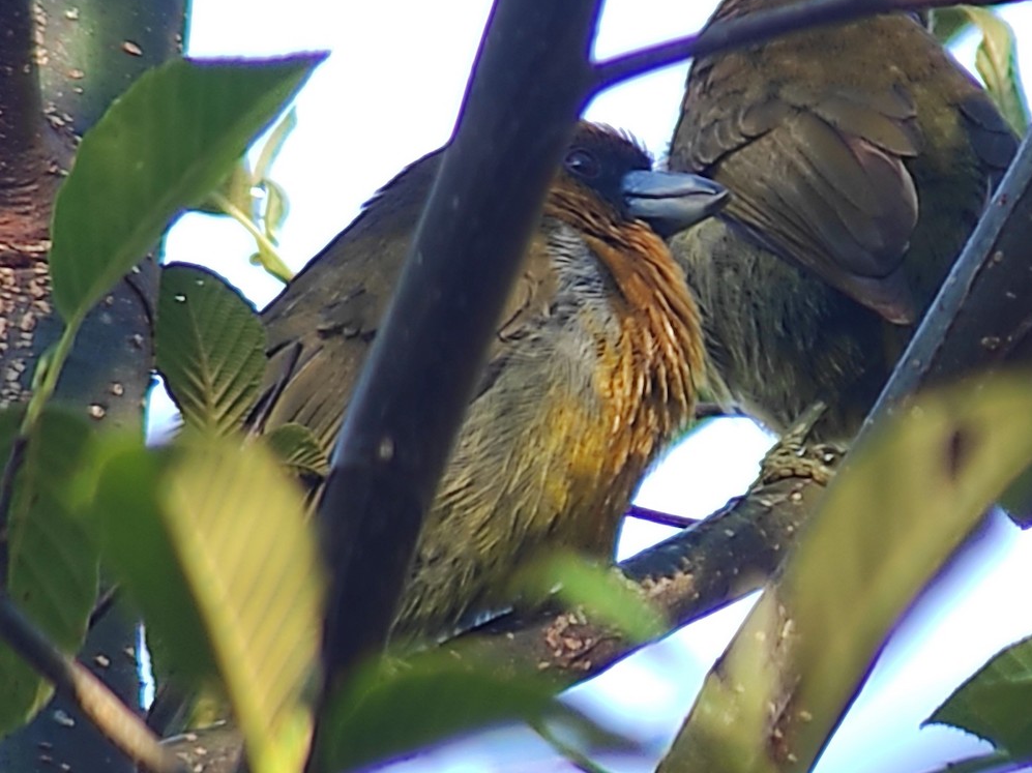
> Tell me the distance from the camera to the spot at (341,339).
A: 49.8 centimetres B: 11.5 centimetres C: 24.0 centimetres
A: 49.8 centimetres
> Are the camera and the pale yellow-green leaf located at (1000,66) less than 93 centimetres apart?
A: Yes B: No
A: Yes
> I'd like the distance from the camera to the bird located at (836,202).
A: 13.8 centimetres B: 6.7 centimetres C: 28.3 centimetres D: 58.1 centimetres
D: 58.1 centimetres
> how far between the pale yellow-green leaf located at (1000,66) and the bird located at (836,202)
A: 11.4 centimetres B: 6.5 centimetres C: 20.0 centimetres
B: 6.5 centimetres
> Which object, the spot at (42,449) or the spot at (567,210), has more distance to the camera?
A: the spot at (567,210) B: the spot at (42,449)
A: the spot at (567,210)
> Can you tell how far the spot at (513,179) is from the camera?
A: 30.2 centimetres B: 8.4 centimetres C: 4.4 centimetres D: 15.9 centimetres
A: 30.2 centimetres
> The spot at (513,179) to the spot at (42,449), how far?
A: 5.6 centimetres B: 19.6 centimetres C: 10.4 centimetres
A: 5.6 centimetres
